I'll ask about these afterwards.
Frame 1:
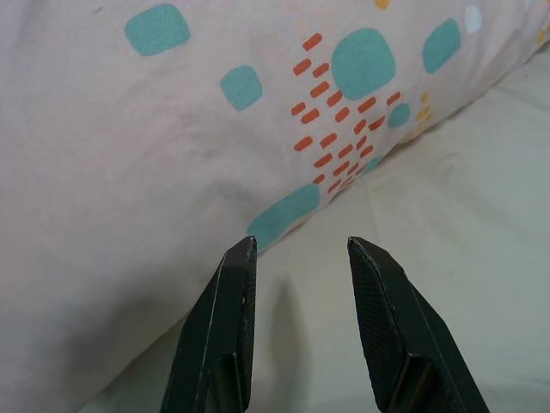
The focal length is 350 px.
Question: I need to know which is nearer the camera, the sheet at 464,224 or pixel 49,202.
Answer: That's pixel 49,202.

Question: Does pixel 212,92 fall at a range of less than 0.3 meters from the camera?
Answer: Yep

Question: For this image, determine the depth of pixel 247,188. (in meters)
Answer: Roughly 0.159 meters.

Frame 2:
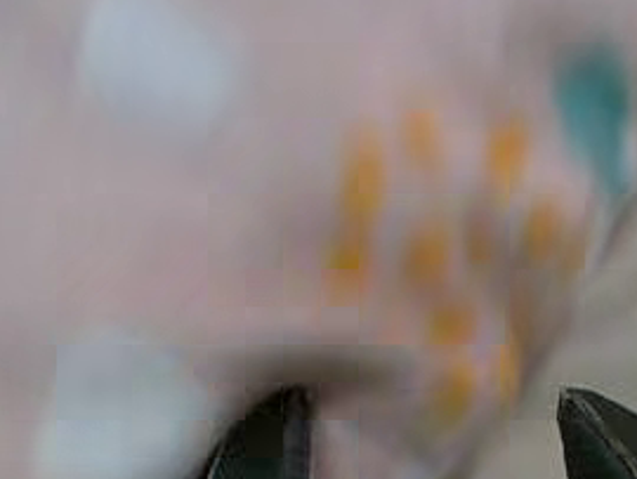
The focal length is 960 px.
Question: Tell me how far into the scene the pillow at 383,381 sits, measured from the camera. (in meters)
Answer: 0.109 meters from the camera.

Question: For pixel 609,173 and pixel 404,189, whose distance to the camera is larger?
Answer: Pixel 609,173.

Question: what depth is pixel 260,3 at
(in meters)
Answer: Close to 0.104 meters.

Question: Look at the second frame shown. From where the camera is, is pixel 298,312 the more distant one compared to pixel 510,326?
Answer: Nope

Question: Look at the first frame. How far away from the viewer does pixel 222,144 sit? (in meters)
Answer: It's 0.146 meters away.

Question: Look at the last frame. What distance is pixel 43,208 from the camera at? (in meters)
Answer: Looks like 0.091 meters.

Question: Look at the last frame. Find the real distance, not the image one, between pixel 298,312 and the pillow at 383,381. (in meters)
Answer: About 0.017 meters apart.

